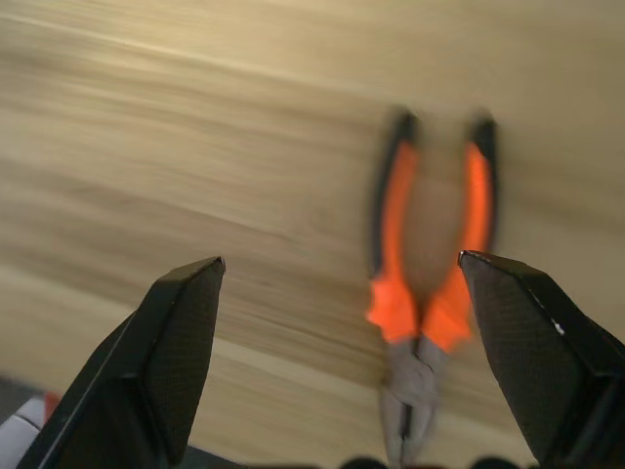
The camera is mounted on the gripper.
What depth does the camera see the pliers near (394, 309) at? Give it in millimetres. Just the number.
171
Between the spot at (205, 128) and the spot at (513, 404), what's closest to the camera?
spot at (513, 404)
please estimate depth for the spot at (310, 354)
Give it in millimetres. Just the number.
188
